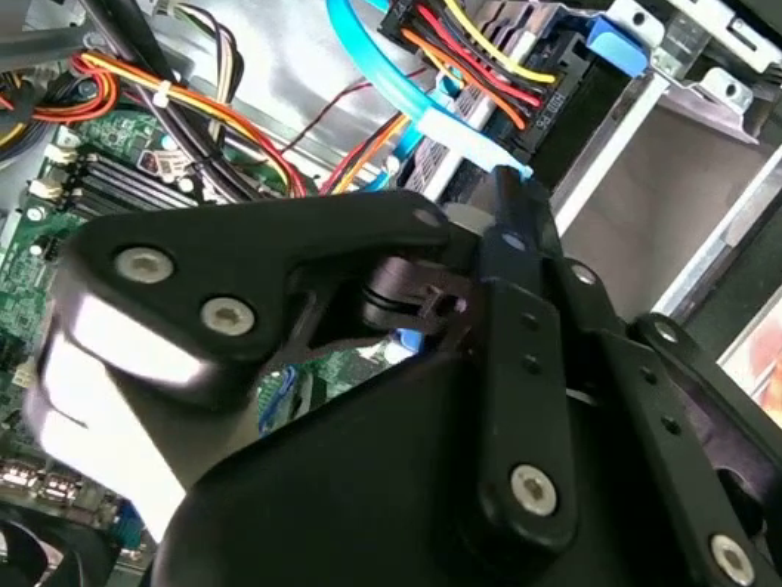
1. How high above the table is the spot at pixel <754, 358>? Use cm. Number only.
0.0
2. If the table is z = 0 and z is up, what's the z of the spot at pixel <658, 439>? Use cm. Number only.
26.3
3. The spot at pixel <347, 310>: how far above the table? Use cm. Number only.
22.5
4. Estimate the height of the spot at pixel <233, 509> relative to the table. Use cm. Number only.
27.6
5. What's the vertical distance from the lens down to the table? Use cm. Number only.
32.1
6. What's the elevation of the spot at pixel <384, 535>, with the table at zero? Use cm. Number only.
27.6
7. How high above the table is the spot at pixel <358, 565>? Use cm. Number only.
28.0
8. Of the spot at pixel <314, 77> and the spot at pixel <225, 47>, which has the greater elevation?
spot at pixel <225, 47>
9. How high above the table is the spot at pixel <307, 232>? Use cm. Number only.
23.4
